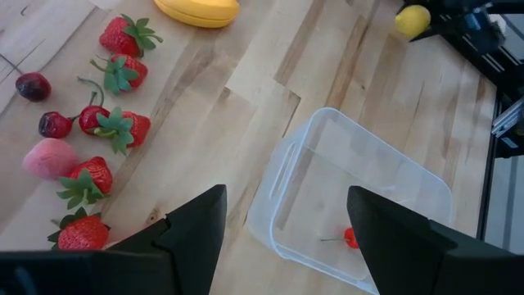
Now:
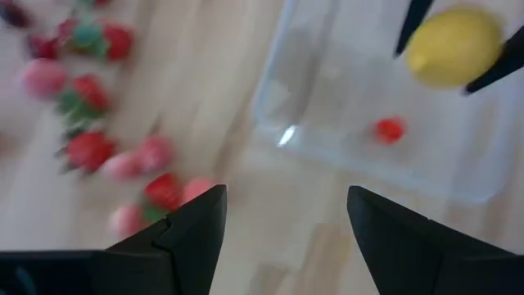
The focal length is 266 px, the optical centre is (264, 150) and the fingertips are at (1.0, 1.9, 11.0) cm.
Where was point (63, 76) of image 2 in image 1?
[71, 158]
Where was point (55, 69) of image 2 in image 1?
[65, 150]
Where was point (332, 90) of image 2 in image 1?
[312, 200]
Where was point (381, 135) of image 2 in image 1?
[346, 243]
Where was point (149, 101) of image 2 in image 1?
[152, 188]
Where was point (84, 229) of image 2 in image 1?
out of view
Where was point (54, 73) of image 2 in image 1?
[64, 155]
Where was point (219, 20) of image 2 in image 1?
[228, 125]
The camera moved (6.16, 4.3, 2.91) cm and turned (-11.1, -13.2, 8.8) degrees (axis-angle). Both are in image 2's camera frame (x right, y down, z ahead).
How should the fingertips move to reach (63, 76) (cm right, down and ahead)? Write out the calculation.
In image 1: (71, 158)
Lens distortion: small
Without the rotation = (71, 158) rotated by (11.1, 13.2, -8.8) degrees = (151, 130)
Disparity in x = 151 − 63 = 88 px
Pixels from centre = 151 − 264 = -113 px
Depth = (focal length × move right − pixels from centre × move ahead) / disparity = (266 × 6.16 − (-113) × 2.91) / 88 = (1638.56 − (-328.83)) / 88 = 1967.39 / 88 = 22.4 cm
Right of the camera ≈ -17.2 cm
Down from the camera ≈ -6.3 cm
From the fingertips = (right, down, depth) − fingertips = (-17.2, -6.3, 22.4) − (1.0, 1.9, 11.0) = (-18.2, -8.2, 11.4) cm
Between the fingers? no
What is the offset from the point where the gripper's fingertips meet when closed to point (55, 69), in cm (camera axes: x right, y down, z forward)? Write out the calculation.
In image 1: (65, 150)
Lens distortion: small
Without the rotation = (65, 150) rotated by (11.1, 13.2, -8.8) degrees = (145, 124)
Disparity in x = 145 − 55 = 90 px
Pixels from centre = 145 − 264 = -119 px
Depth = (focal length × move right − pixels from centre × move ahead) / disparity = (266 × 6.16 − (-119) × 2.91) / 90 = (1638.56 − (-346.29)) / 90 = 1984.85 / 90 = 22.1 cm
Right of the camera ≈ -17.6 cm
Down from the camera ≈ -6.8 cm
From the fingertips = (right, down, depth) − fingertips = (-17.6, -6.8, 22.1) − (1.0, 1.9, 11.0) = (-18.6, -8.7, 11.1) cm
Between the fingers? no
